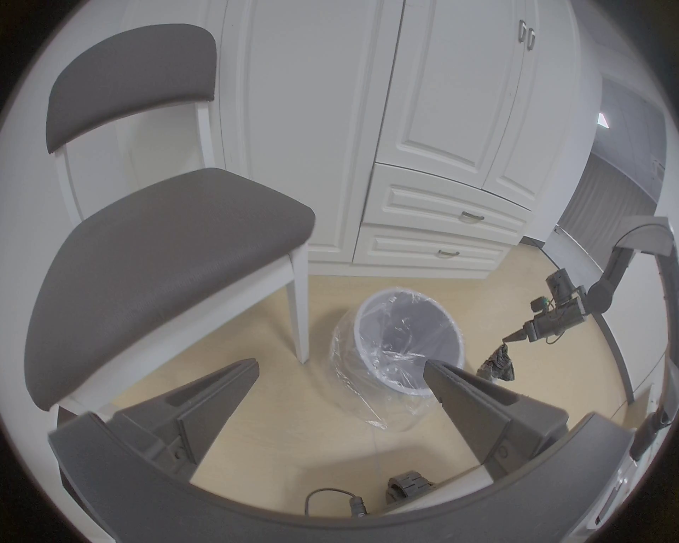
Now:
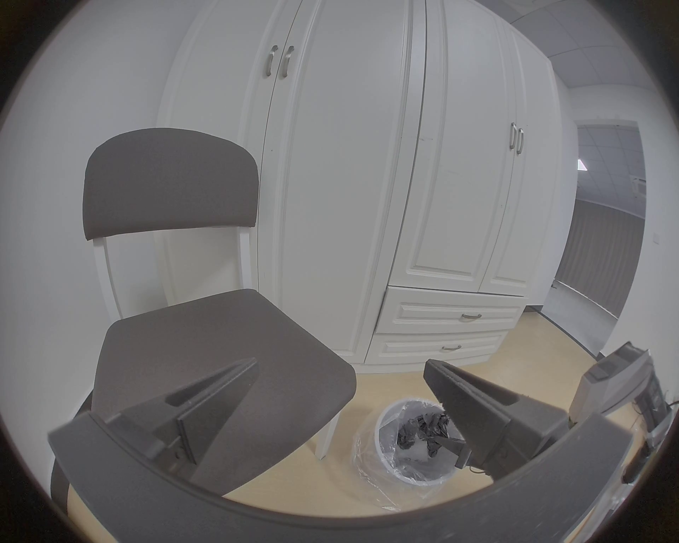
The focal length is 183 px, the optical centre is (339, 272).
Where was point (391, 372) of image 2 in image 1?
[382, 275]
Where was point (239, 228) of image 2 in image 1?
[197, 104]
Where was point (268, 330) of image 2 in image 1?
[217, 186]
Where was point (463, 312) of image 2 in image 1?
[463, 209]
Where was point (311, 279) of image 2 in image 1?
[283, 155]
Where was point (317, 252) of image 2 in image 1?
[288, 122]
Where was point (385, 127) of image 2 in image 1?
out of view
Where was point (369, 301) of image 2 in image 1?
[353, 182]
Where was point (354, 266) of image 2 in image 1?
[333, 136]
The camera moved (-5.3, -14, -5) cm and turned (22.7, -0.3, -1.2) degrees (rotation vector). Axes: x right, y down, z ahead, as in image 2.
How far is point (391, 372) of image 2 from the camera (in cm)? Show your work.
Same point in image 1: (382, 275)
Lens distortion: too large to triangulate
Estimated depth ≈ 75.3 cm
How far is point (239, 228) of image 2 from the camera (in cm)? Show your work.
Same point in image 1: (197, 104)
Lens distortion: too large to triangulate
Estimated depth ≈ 41.4 cm
